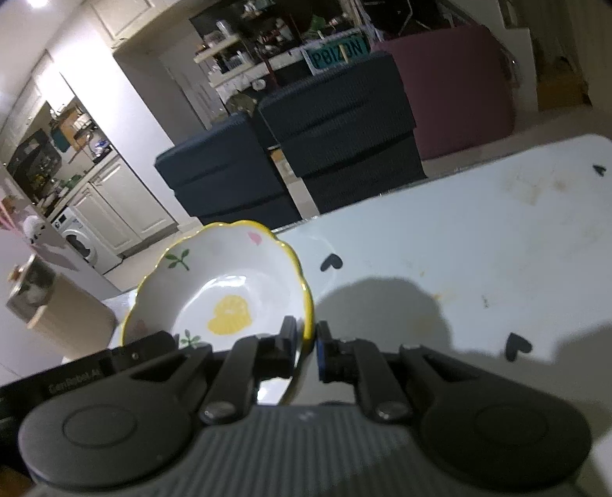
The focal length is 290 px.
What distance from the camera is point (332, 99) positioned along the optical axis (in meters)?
0.706

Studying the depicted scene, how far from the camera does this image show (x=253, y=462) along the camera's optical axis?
0.140 feet

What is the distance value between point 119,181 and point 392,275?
7.506 feet

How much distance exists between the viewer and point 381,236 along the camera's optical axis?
1.218 ft

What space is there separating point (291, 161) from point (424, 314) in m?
0.641

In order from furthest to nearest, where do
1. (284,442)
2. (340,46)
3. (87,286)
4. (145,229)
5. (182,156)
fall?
(145,229) → (340,46) → (87,286) → (182,156) → (284,442)

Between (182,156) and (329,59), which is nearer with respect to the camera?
(182,156)

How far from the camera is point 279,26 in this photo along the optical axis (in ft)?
4.678

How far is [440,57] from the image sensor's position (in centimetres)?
121.7

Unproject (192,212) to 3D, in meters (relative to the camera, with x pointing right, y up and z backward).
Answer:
(-0.387, 0.126, -0.935)

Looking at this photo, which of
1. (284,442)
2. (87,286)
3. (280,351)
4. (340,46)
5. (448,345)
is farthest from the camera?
(340,46)

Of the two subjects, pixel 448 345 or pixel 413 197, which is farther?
pixel 413 197

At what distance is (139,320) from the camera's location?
186 millimetres

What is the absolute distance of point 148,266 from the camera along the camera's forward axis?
2.110 metres

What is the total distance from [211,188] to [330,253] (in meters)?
0.598

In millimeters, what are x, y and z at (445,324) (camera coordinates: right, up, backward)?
(140, -75, -260)

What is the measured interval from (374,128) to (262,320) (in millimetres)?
749

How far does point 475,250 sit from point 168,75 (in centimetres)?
234.2

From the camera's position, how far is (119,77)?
1.345 meters

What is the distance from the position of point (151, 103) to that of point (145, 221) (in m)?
1.010

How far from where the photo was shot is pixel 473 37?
112.8cm

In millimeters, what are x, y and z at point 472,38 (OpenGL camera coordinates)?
(942, 1217, -1133)
